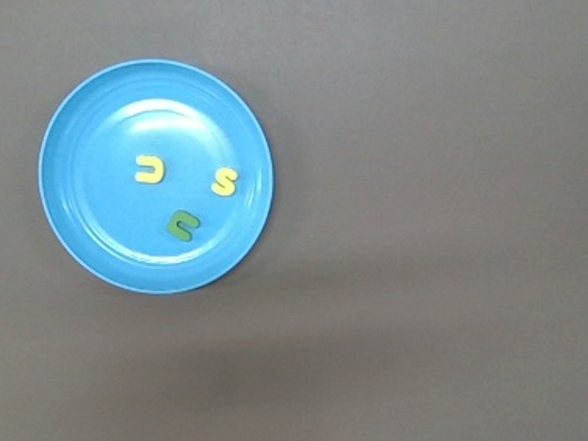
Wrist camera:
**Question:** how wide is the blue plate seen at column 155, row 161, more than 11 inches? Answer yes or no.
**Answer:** no

